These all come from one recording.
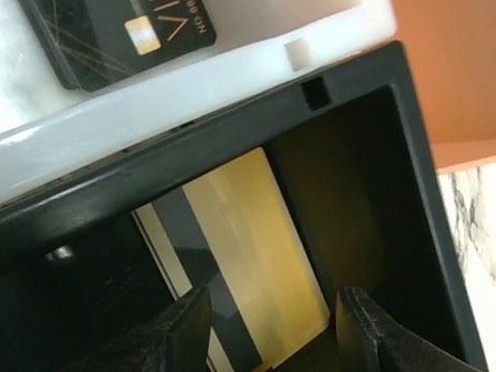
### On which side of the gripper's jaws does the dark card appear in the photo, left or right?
Left

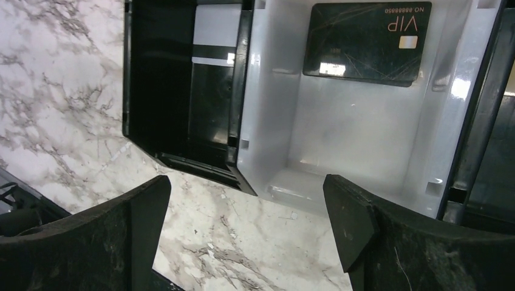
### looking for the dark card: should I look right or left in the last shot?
Right

